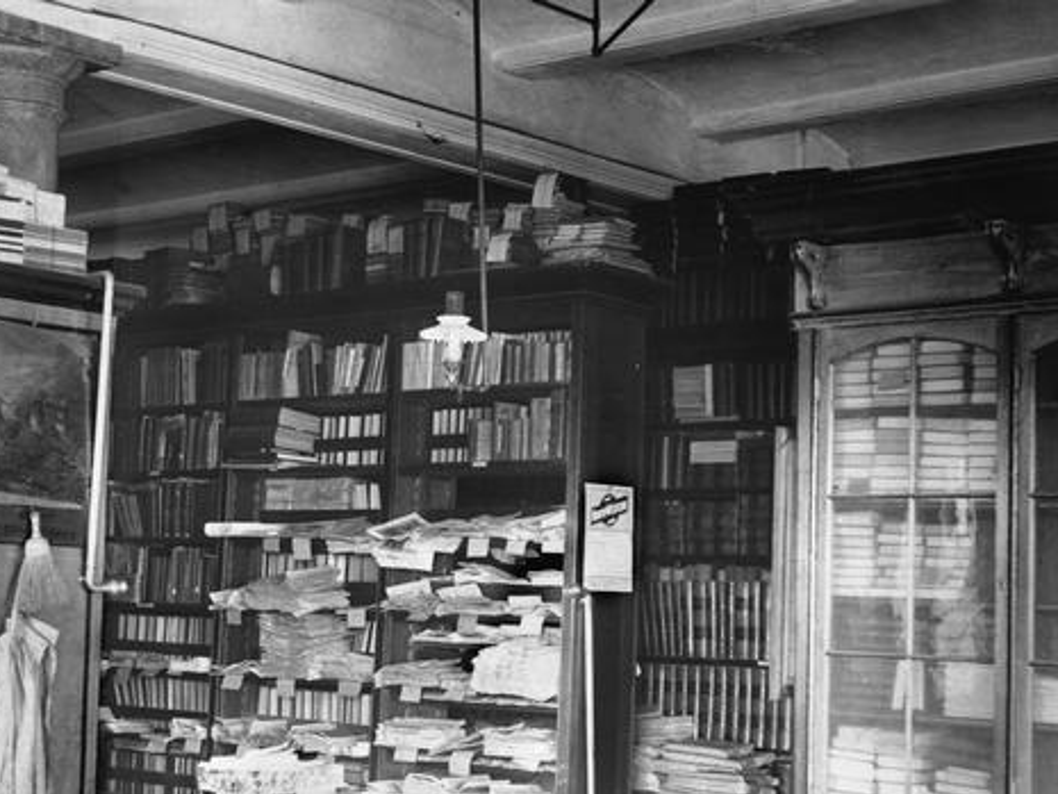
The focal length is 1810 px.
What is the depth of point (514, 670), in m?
7.164
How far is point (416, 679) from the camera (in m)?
7.508
